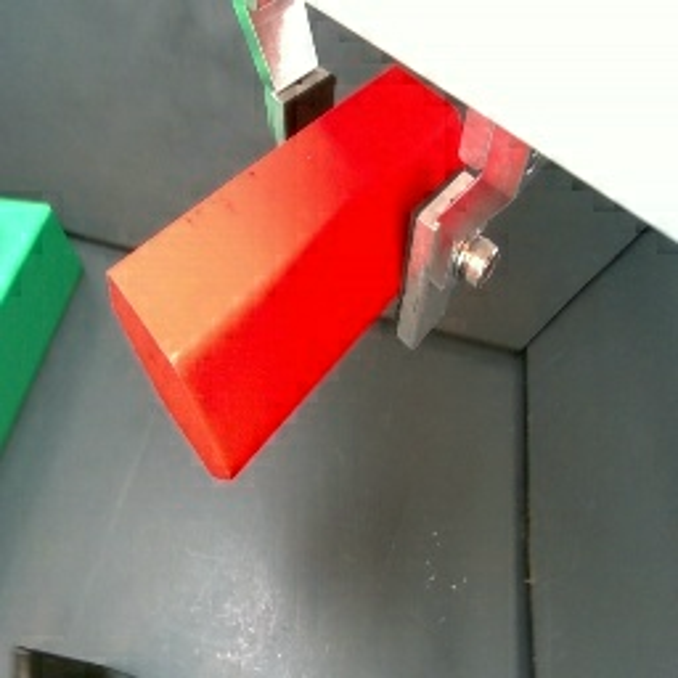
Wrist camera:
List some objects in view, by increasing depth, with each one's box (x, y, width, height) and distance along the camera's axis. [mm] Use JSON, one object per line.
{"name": "black plastic part", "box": [278, 69, 58, 69], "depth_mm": 144}
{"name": "green block", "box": [0, 199, 82, 249], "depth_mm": 297}

